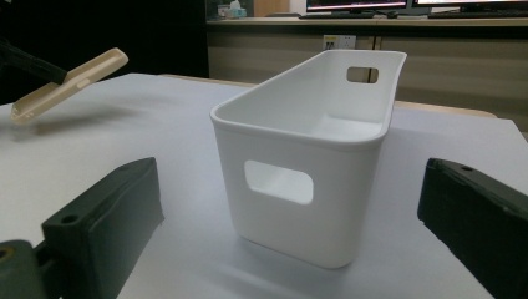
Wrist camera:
Q: Would a robot that picked up the bin at (311, 155) and carried it to the lifted case at (66, 85) need to move it farther from the camera or closer to the camera?
A: farther
Q: I need the lifted case at (66, 85) at the bin at (311, 155). Do I move it left or right in the picture?
A: right
Q: Is the bin at (311, 155) more than 180 millimeters wide from edge to edge? True or false?
A: false
